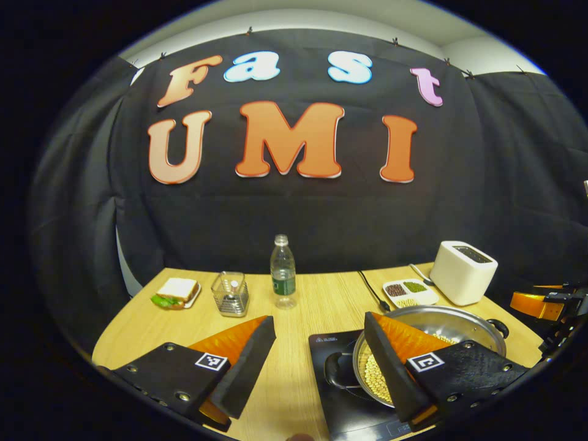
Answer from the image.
Between the spot at [397, 332] and the spot at [190, 141], the one lying at greater depth is the spot at [190, 141].
The real-world distance between the spot at [157, 244] and the spot at [220, 316] is approximately 61.6 cm.
The spot at [220, 316] lies at roughly 44.6 cm from the camera.
Going straight from the spot at [425, 147] to the spot at [313, 309] covers 80.9 cm.
The distance between the lens and the spot at [313, 309] is 49.1 cm.
The scene depth at the spot at [425, 147] is 62.8 cm.
The vector from the spot at [279, 308] to the spot at [397, 332] has a length of 46.0 cm.
